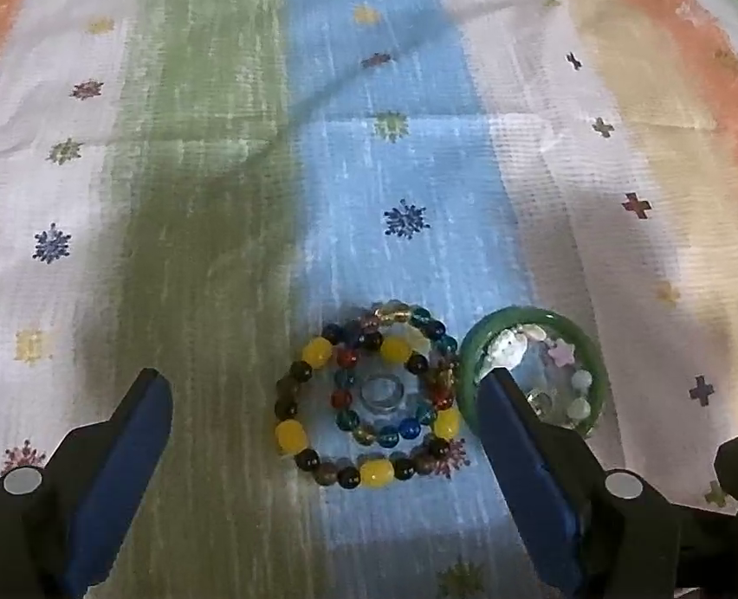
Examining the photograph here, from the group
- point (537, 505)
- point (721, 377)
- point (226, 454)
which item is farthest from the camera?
point (721, 377)

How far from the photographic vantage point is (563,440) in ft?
0.30

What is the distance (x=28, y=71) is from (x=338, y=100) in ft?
0.72

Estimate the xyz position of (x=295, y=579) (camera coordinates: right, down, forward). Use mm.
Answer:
(-27, 115, 195)

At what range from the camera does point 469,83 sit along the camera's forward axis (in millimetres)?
305

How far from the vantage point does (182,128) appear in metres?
0.28

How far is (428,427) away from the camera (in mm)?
228

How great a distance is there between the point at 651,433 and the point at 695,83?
281 millimetres

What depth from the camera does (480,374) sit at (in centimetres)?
23.9

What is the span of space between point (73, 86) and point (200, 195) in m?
0.13

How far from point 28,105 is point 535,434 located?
0.34m

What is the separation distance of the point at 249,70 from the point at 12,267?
18.2cm

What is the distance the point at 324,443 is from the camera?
0.720 feet

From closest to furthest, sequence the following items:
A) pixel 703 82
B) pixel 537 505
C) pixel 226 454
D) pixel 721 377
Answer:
pixel 537 505 < pixel 226 454 < pixel 721 377 < pixel 703 82

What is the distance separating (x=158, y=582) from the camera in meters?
0.18

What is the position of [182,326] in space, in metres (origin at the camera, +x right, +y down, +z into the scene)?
(-0.084, 0.013, 0.232)

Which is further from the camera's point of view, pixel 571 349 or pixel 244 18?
pixel 244 18

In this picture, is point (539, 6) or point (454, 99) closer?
point (454, 99)

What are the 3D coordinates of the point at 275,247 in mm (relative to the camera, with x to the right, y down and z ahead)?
(-45, -25, 254)

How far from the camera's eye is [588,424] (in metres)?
0.23

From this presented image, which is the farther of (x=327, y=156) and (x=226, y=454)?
(x=327, y=156)

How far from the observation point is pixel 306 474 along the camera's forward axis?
8.38 inches

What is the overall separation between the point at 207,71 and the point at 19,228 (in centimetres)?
14.8
